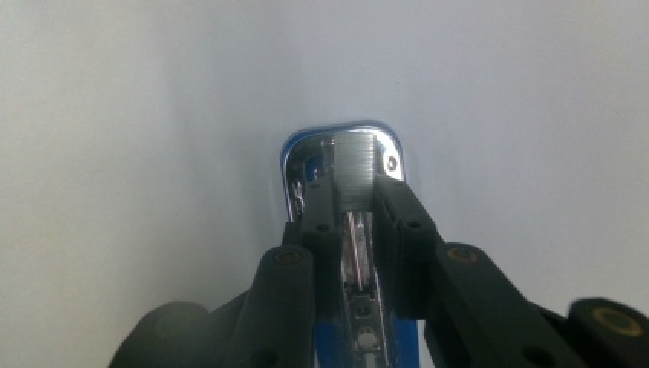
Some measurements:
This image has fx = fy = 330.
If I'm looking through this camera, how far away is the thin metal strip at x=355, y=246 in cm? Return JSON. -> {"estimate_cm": 11.4}
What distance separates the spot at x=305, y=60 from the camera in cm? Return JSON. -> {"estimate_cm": 16.0}
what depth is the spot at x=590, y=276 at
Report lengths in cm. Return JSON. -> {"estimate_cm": 16.5}
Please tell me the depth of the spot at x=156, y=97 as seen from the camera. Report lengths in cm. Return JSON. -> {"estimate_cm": 16.4}
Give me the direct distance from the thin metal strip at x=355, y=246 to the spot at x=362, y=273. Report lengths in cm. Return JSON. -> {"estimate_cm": 1.3}
